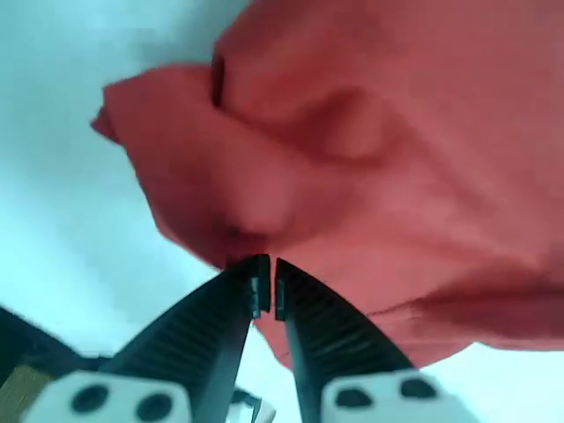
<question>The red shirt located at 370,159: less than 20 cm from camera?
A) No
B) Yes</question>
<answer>B)</answer>
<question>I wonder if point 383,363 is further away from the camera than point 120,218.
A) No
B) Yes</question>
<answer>A)</answer>
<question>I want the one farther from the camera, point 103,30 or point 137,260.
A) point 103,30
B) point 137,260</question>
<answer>B)</answer>
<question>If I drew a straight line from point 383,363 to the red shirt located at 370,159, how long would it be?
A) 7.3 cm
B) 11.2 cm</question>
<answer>A)</answer>
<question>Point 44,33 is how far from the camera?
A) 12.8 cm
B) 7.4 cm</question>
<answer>A)</answer>
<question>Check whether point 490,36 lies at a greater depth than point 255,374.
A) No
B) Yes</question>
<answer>A)</answer>
